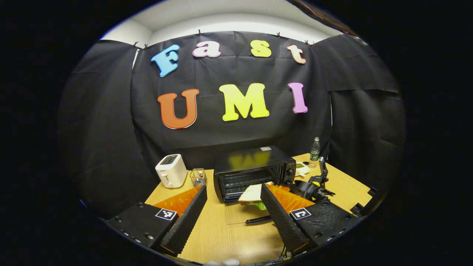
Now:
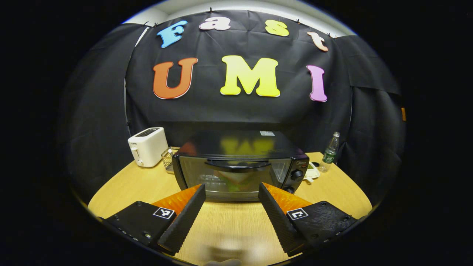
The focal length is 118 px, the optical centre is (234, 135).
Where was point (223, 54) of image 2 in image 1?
[219, 84]
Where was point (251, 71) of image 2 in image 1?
[244, 97]
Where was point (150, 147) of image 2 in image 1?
[177, 172]
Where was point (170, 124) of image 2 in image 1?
[184, 150]
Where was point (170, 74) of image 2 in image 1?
[176, 106]
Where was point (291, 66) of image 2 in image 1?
[275, 86]
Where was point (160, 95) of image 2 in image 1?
[171, 126]
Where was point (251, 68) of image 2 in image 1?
[244, 94]
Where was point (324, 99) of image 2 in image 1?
[305, 110]
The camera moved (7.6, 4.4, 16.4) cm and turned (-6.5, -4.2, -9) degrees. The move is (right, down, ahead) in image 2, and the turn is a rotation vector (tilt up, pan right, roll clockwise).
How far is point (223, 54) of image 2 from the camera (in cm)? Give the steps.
Same point in image 1: (219, 84)
Lens distortion: too large to triangulate
Depth ≈ 49.6 cm
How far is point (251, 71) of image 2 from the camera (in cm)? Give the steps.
Same point in image 1: (244, 97)
Lens distortion: too large to triangulate
Depth ≈ 53.5 cm
